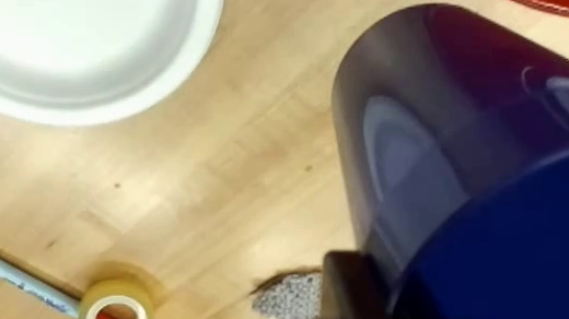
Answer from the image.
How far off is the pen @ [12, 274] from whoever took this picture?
45.8 cm
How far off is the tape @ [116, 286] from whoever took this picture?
46.3 cm
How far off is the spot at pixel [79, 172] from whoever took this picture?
42.4 cm
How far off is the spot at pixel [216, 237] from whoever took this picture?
45.0 cm
